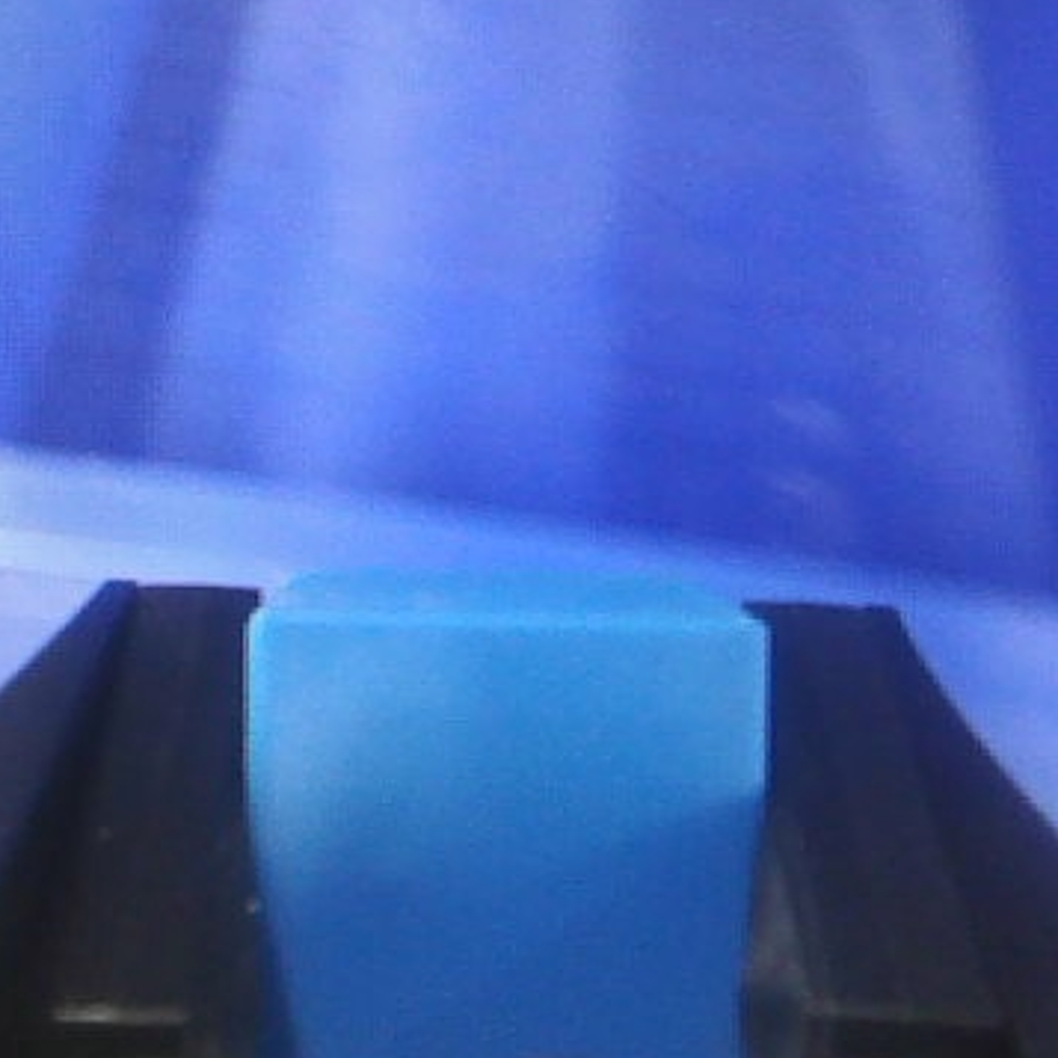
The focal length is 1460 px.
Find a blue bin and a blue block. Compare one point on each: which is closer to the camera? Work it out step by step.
Blue bin: at (760, 164), depth ≈ 52.0 cm
Blue block: at (508, 774), depth ≈ 9.5 cm
Comparison: 9.5 < 52.0
Closer to the camera: blue block
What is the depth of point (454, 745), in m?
0.095
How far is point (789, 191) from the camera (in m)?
0.514
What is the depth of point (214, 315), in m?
0.445
